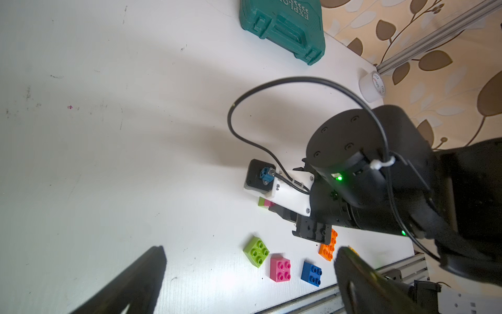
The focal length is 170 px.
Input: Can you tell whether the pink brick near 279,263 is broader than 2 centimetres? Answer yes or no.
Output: yes
